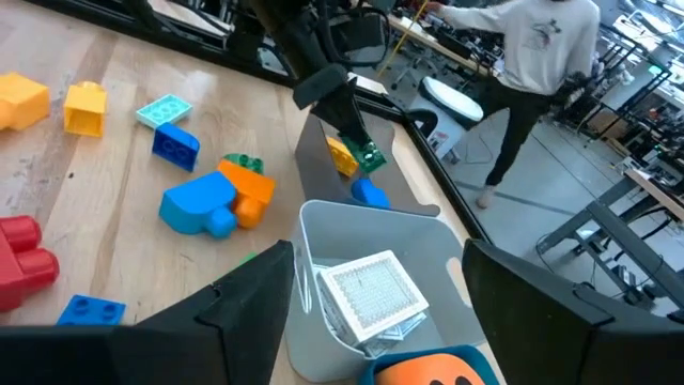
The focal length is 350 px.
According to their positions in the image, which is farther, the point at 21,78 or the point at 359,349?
the point at 21,78

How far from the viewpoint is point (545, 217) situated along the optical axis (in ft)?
9.881

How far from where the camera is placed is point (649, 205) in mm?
2213

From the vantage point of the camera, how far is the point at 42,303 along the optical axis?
232 millimetres

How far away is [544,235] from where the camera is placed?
8.993 ft

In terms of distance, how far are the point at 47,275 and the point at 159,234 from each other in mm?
88

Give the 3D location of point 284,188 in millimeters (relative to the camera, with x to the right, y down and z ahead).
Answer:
(-74, -8, 432)

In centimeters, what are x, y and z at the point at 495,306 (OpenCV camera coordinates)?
(3.8, 2.8, 8.6)

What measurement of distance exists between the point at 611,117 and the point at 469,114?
149.40 inches

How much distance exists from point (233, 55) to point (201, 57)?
0.051 m

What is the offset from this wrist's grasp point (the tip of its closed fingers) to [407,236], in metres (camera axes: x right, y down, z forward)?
(0.063, 0.030, 0.287)

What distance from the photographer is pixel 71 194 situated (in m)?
0.294

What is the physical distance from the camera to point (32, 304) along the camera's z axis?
0.752 ft

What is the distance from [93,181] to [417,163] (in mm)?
514

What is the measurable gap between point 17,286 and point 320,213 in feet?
0.707

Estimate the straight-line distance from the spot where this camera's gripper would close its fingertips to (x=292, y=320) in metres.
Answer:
0.204

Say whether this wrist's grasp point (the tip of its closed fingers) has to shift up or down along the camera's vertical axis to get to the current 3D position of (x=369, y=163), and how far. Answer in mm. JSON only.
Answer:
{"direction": "up", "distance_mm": 56}

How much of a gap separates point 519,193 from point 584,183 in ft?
5.839

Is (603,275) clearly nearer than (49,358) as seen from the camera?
No

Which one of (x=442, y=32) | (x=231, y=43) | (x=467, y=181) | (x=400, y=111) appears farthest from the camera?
(x=467, y=181)

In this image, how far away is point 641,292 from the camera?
2.110m

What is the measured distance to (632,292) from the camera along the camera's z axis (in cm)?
214.3

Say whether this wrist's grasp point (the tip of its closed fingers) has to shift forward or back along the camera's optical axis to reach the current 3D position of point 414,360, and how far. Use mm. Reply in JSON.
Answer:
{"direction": "forward", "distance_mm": 137}

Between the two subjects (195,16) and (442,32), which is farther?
(442,32)

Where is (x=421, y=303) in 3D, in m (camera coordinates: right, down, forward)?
(0.071, 0.099, 0.315)

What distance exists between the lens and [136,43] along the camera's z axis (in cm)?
49.3

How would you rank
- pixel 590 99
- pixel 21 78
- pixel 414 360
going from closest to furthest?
pixel 414 360 < pixel 21 78 < pixel 590 99
